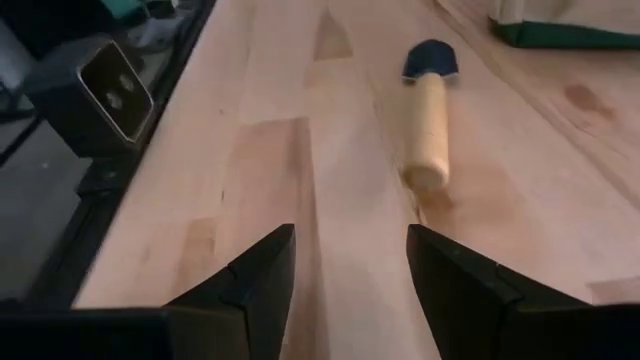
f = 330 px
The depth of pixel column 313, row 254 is 134 millimetres.
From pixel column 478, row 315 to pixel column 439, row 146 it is 81 millimetres.
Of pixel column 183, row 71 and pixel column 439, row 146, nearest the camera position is pixel column 439, row 146.
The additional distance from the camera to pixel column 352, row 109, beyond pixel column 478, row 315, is 139 millimetres.
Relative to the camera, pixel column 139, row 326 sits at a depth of 34 millimetres.
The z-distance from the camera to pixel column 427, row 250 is 89 millimetres.
